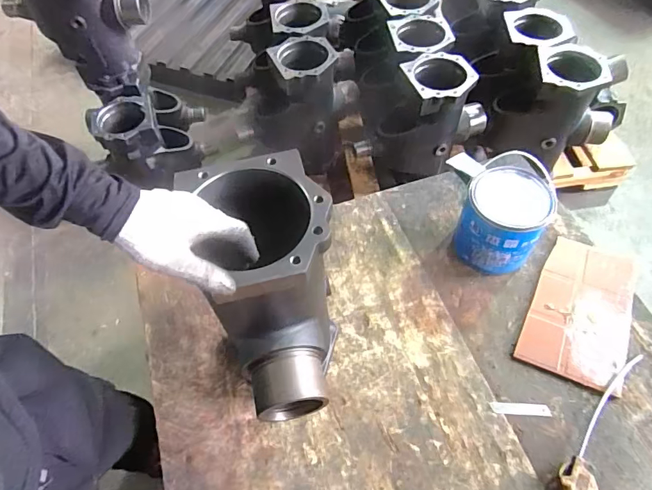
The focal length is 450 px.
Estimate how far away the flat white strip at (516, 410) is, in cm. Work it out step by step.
Opposite edges: (490, 407), (550, 410)
Physical span: about 10.5 cm
Span in the image = sqrt((550 - 490)^2 + (410 - 407)^2) = 60 px
Depth = focal length * physical span / span in the image = 450 * 10.5 / 60 = 78.8 cm
